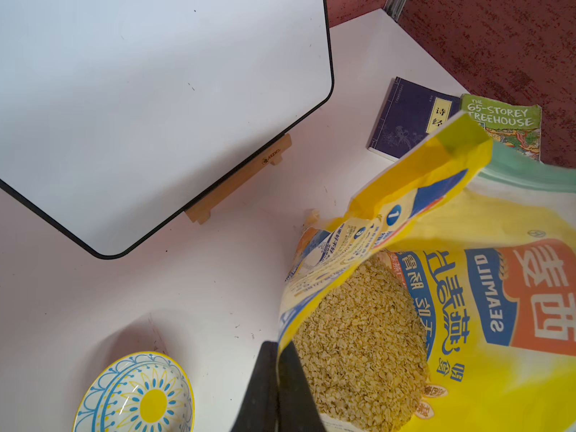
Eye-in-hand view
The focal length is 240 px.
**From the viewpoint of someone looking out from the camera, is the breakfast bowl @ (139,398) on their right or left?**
left

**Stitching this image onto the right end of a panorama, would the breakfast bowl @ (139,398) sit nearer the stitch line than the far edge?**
yes

